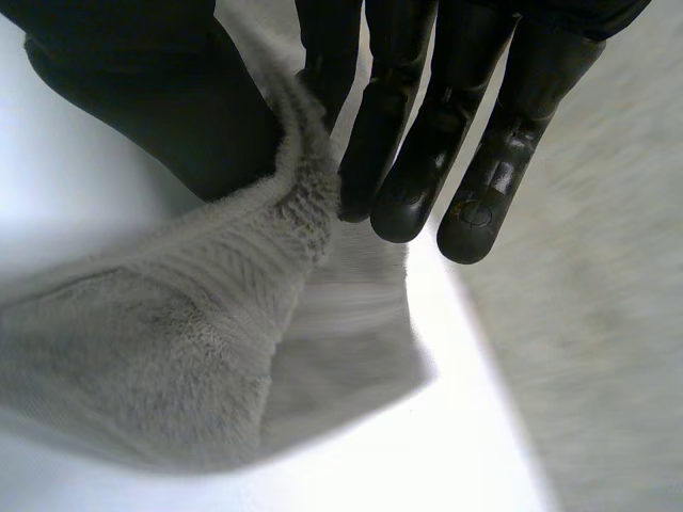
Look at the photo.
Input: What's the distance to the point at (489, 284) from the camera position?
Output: 59.8 centimeters
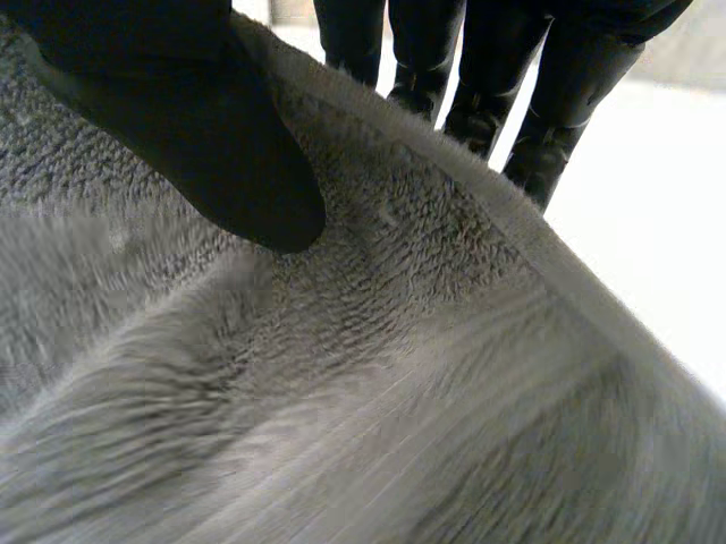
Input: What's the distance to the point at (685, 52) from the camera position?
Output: 47.1 centimeters
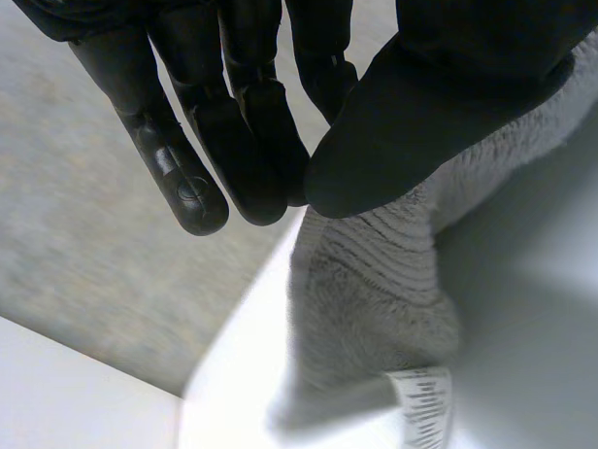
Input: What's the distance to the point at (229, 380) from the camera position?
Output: 49.0 centimeters
